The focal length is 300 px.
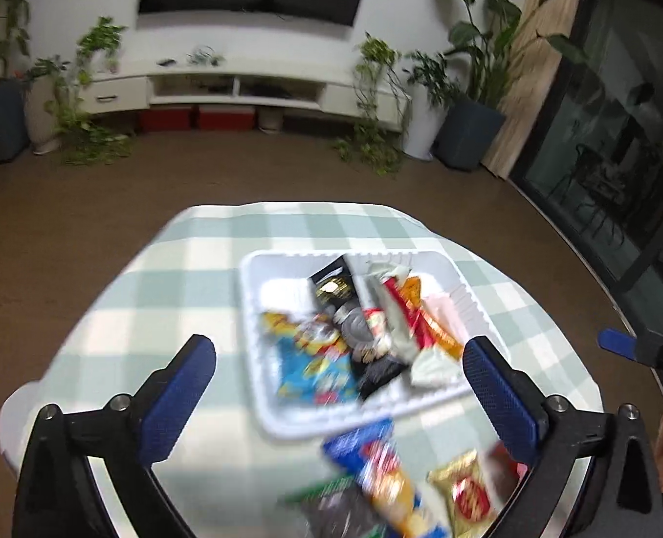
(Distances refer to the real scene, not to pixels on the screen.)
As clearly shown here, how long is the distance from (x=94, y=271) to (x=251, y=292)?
945 mm

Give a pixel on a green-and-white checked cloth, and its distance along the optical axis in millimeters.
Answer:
(191, 282), 334 millimeters

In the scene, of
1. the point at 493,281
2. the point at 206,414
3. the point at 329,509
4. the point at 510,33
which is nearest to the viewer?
the point at 329,509

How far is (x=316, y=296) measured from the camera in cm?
33.9

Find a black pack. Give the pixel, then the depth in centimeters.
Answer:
(348,316), 29.5 centimeters

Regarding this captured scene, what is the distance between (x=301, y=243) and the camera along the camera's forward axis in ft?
1.409

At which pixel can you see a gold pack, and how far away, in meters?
(468,494), 0.213 meters

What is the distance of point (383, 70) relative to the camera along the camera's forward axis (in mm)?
1656

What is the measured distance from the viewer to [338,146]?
1.898 m

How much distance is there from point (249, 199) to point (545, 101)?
260.4 centimetres

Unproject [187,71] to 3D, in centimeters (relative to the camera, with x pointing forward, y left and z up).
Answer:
(129.3, 82.2, 110.2)

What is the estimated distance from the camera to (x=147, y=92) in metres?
1.289

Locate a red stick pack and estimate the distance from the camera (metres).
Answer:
(423, 331), 0.311 metres

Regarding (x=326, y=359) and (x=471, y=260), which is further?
(x=471, y=260)

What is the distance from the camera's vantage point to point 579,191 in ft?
6.890

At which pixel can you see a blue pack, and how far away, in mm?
(387, 472), 206 mm

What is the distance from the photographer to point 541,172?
2.428 metres

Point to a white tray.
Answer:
(294, 421)

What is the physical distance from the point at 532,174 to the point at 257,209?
3080 mm

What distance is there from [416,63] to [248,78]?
1.182 m

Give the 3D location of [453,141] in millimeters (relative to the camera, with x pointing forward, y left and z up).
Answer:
(2013, -924, 957)

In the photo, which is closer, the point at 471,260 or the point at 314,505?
the point at 314,505

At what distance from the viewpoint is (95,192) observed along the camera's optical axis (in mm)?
1112
